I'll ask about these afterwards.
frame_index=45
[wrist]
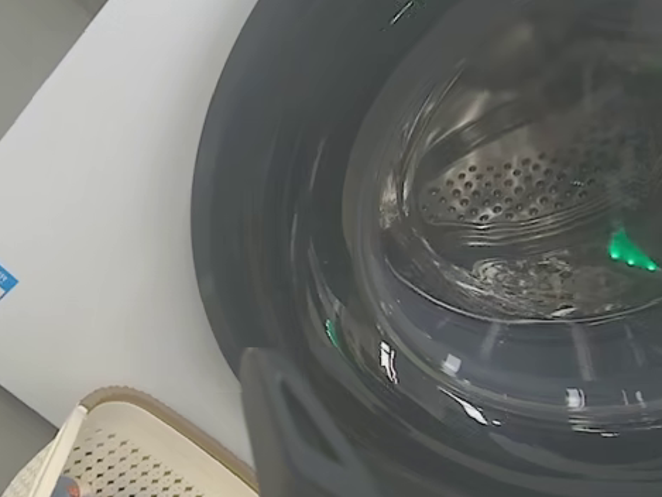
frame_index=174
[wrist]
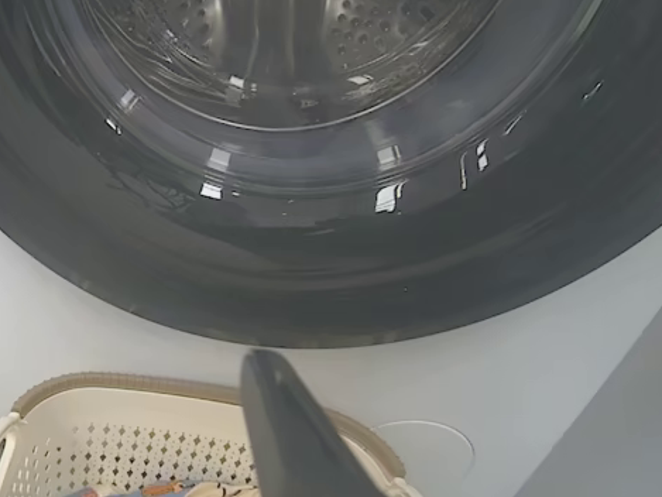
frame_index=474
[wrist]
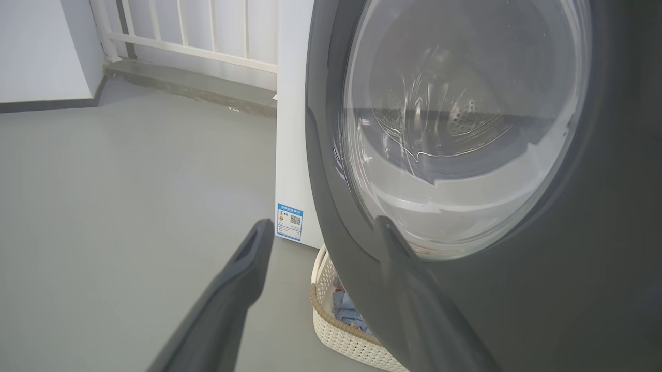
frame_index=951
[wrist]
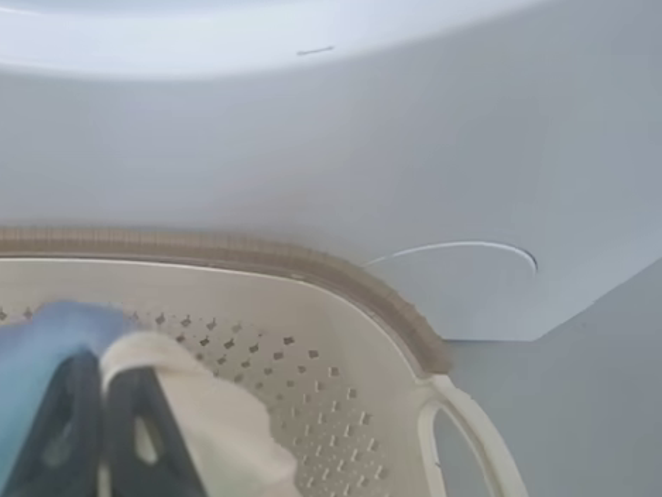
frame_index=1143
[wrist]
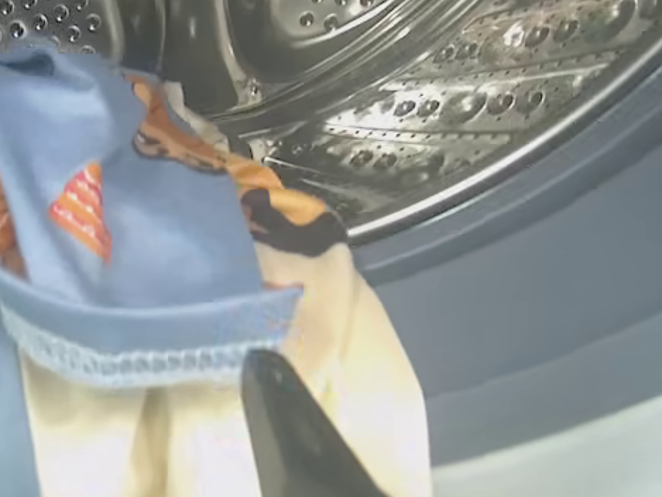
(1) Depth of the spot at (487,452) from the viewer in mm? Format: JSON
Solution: {"answer_mm": 173}
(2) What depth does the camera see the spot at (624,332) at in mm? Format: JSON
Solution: {"answer_mm": 154}
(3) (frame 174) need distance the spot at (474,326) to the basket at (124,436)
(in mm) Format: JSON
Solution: {"answer_mm": 269}
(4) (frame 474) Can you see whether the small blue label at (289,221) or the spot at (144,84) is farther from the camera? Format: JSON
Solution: {"answer": "spot at (144,84)"}
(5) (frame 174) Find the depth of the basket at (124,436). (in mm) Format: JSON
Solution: {"answer_mm": 529}
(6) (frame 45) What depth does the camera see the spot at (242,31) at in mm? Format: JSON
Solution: {"answer_mm": 363}
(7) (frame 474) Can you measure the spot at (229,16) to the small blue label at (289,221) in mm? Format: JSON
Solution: {"answer_mm": 1060}
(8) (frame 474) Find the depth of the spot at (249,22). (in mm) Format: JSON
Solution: {"answer_mm": 1140}
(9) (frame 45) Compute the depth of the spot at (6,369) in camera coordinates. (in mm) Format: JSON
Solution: {"answer_mm": 524}
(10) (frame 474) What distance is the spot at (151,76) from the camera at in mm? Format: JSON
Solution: {"answer_mm": 1282}
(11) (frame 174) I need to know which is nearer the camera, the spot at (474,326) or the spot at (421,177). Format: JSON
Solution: {"answer": "spot at (421,177)"}
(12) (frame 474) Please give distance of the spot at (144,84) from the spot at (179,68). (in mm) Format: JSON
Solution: {"answer_mm": 200}
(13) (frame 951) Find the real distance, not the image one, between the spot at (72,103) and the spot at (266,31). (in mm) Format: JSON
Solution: {"answer_mm": 59}
